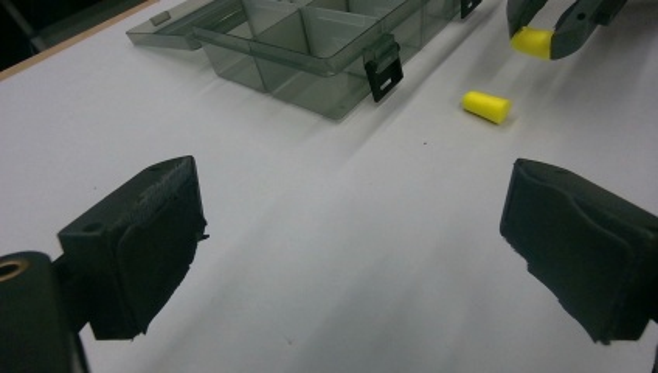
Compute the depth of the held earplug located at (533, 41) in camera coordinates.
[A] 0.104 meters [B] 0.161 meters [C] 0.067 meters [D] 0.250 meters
[B] 0.161 meters
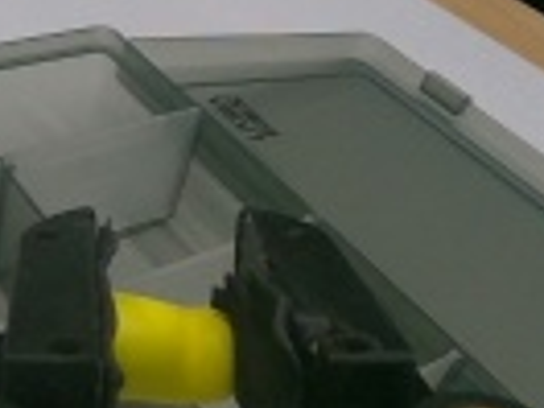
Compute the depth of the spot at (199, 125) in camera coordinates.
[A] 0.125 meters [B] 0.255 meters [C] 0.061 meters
[B] 0.255 meters
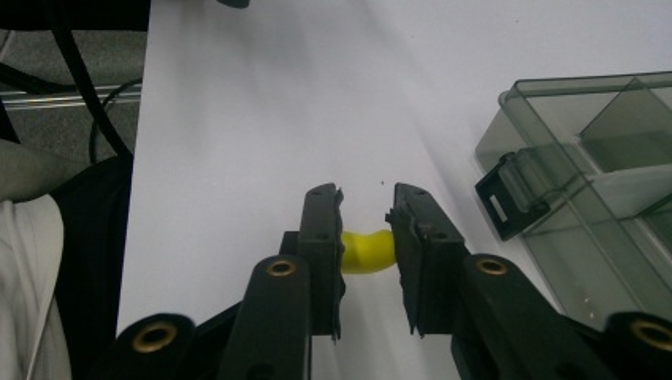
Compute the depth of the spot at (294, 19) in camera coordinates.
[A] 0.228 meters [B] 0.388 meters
[A] 0.228 meters
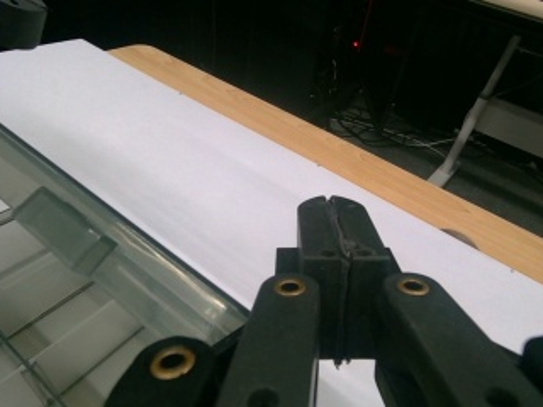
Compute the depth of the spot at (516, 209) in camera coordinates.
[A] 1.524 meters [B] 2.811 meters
[A] 1.524 meters
